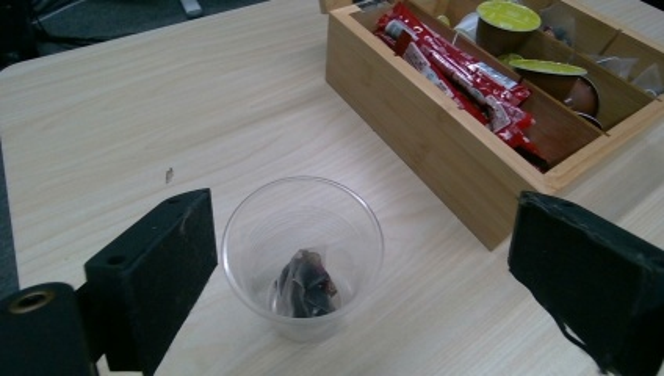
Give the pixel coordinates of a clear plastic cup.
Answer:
(304, 253)

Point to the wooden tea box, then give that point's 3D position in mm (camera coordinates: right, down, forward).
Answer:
[437,148], at (80, -30, 257)

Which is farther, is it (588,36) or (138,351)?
(588,36)

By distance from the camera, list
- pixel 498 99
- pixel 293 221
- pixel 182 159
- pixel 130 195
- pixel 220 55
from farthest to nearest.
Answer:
pixel 220 55 → pixel 182 159 → pixel 130 195 → pixel 498 99 → pixel 293 221

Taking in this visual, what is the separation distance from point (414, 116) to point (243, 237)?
0.537ft

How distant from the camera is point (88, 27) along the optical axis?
4.938ft

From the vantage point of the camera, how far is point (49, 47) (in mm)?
1390

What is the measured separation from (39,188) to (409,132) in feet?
0.979

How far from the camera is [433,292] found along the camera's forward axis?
236 mm

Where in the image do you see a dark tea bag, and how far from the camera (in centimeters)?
(306, 285), 20.5 centimeters

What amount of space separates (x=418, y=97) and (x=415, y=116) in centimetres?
1.6

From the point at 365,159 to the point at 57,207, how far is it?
0.812 feet

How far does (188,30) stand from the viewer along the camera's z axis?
0.404 m

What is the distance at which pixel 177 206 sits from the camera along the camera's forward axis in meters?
0.083

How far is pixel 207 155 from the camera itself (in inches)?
11.61

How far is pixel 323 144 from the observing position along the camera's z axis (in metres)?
0.309

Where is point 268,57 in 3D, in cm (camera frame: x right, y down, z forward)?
(-7.2, -14.7, 38.1)

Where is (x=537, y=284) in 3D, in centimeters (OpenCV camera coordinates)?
(5.1, 2.4, 8.4)

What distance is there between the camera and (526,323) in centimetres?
22.7

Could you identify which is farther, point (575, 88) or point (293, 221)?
point (575, 88)
